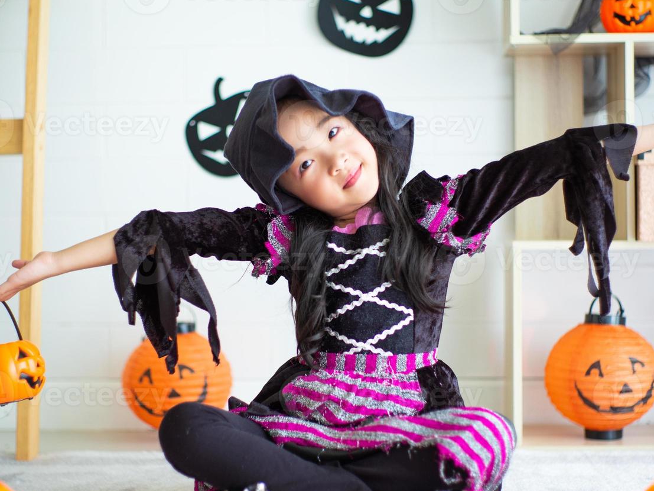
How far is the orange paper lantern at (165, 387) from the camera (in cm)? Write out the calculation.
Edge pixels: (121, 379), (232, 379)
Real size ~ 26.5 cm
Apparent size = 232 - 121 = 111 px
Focal length ~ 790 px
Distance from the camera = focal length * real size / apparent size = 790 * 26.5 / 111 = 188.6 cm
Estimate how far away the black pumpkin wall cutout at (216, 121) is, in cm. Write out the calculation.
Edge pixels: (221, 77), (207, 172)
Real size ~ 25.1 cm
Apparent size = sqrt((221 - 207)**2 + (172 - 77)**2) = 96 px
Distance from the camera = focal length * real size / apparent size = 790 * 25.1 / 96 = 206.6 cm
